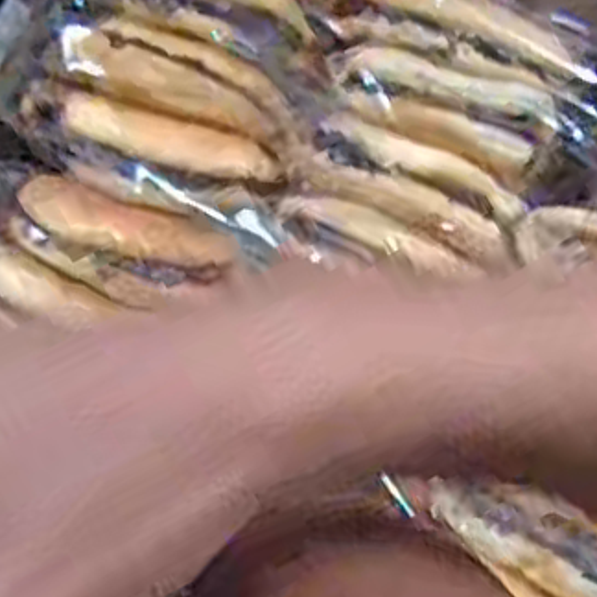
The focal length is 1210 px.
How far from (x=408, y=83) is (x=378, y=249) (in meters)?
0.103

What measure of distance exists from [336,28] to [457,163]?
131mm

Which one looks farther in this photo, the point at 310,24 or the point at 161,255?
the point at 310,24

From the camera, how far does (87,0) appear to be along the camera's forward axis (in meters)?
0.735

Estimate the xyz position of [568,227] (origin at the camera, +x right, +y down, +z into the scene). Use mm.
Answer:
(153, -40, 687)

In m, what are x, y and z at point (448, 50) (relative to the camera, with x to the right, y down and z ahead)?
(0.087, -0.142, 0.707)

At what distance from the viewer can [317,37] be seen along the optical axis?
759 mm

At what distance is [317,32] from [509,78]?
0.406 ft

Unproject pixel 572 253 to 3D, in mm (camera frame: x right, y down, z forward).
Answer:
(153, -25, 678)

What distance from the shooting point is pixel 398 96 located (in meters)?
0.697

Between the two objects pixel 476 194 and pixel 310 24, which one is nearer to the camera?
pixel 476 194

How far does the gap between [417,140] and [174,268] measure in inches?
6.21

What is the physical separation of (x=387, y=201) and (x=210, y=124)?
117 millimetres

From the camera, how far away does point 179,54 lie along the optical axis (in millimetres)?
725

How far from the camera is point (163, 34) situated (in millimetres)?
726

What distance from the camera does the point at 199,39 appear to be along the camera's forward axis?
0.725m

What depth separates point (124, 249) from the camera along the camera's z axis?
26.73 inches

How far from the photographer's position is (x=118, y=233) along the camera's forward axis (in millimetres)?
681

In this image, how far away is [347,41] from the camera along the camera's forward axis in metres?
0.748

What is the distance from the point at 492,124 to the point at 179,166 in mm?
182
